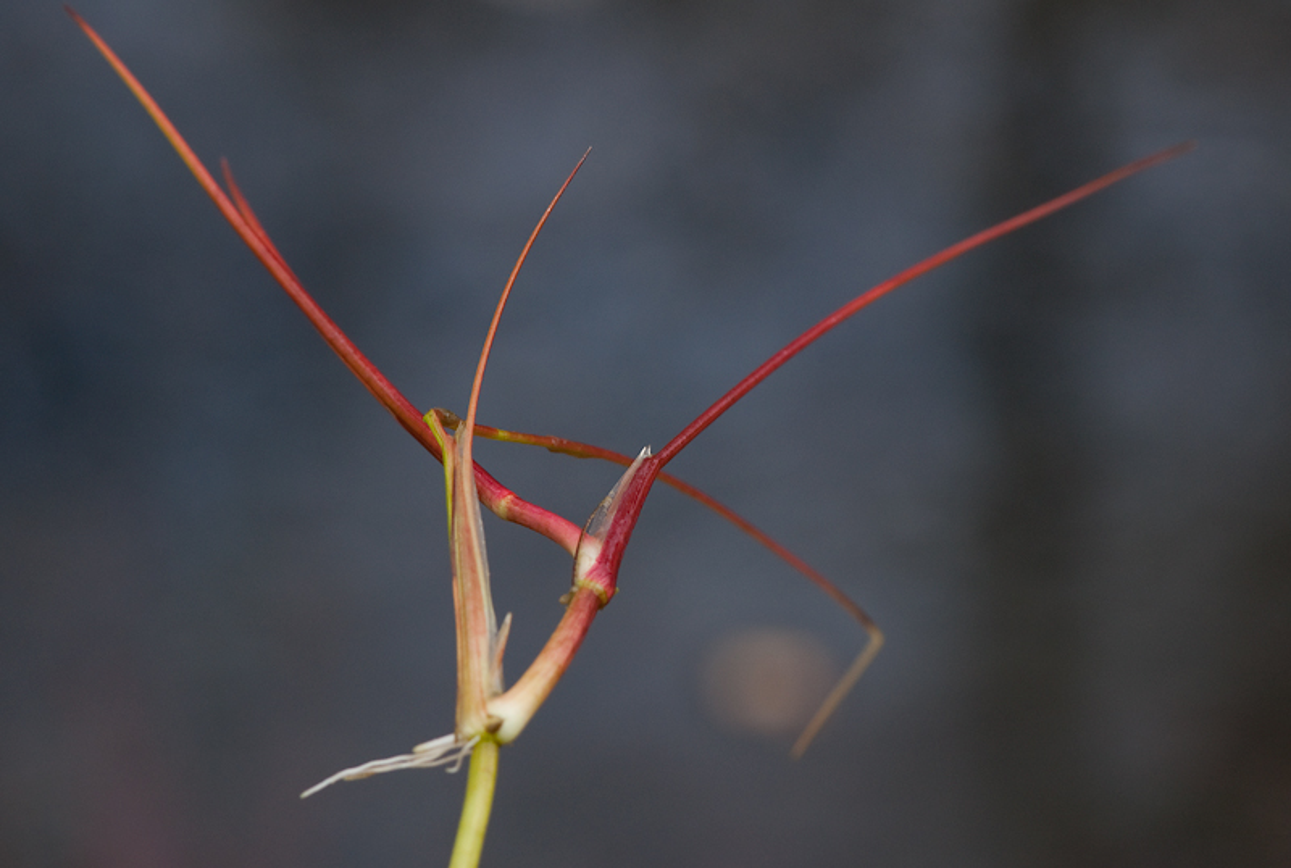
(1) Tell me the distance from the viewpoint to the dried papery sheath seen at 415,759. A rough figure will do.
Solution: 0.05 m
(2) Compute the depth of point 583,602 in camera coordinates. A rough figure will do.
Solution: 0.05 m
(3) Find the depth of point 473,584. A rough figure will do.
Solution: 0.05 m
